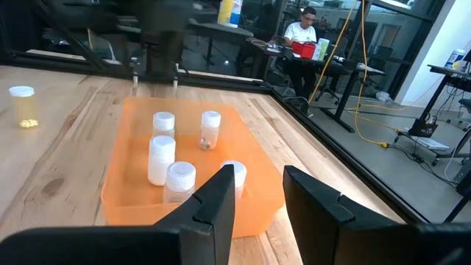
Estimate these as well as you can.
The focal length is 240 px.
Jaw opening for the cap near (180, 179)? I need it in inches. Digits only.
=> 1.2
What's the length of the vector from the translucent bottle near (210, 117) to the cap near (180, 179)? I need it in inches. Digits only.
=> 6.7
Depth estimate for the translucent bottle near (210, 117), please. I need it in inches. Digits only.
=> 15.8
